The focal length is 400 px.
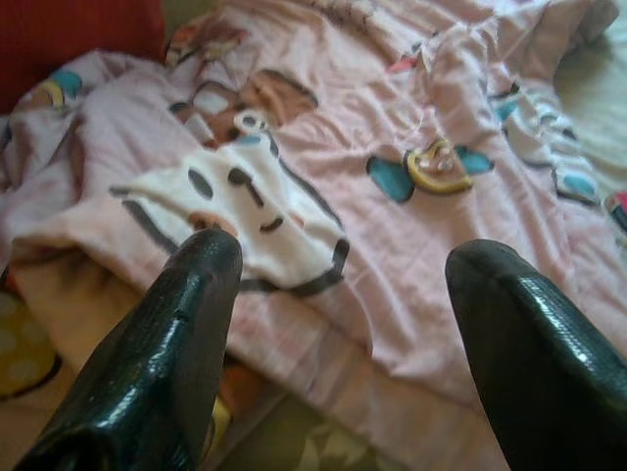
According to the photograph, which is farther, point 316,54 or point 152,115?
point 316,54

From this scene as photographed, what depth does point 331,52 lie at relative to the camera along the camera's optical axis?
57.7 cm

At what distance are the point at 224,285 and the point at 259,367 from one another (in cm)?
16.3

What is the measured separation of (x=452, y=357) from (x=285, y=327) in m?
0.122

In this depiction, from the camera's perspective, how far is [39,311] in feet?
0.695

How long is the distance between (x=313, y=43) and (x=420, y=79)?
0.203 metres

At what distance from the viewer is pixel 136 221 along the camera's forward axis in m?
0.224

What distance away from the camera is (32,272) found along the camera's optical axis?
21.8 centimetres

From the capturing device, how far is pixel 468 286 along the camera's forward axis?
3.61 inches

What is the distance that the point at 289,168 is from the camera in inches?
13.65

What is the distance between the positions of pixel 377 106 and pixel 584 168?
0.741 feet

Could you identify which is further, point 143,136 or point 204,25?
point 204,25

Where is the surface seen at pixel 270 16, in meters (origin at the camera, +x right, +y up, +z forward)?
(-0.081, 0.377, 0.671)

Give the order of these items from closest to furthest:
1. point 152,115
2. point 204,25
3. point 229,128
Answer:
point 152,115
point 229,128
point 204,25

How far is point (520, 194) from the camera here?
0.376 metres

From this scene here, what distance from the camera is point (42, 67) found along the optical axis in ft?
1.366

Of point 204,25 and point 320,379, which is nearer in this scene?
point 320,379

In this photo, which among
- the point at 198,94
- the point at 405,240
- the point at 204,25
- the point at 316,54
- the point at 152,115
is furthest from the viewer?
the point at 204,25

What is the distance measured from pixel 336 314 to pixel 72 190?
0.209m

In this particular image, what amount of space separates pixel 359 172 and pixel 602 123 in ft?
1.196

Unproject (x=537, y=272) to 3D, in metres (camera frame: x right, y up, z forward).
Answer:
(0.043, -0.007, 0.077)

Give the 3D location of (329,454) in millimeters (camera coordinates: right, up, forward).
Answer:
(8, -157, 284)

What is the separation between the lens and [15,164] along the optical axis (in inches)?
12.39
